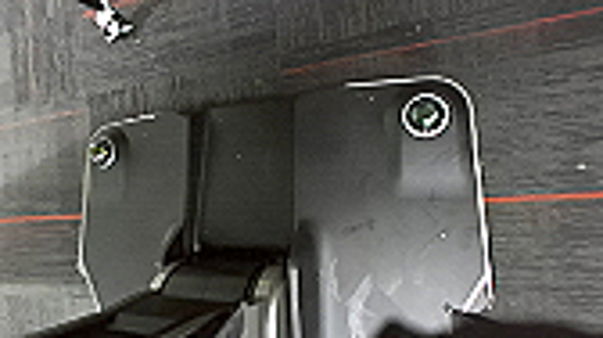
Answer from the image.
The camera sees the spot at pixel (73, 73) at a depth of 984 mm.
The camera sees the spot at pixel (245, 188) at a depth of 514 mm.
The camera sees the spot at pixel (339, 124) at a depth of 443 mm.
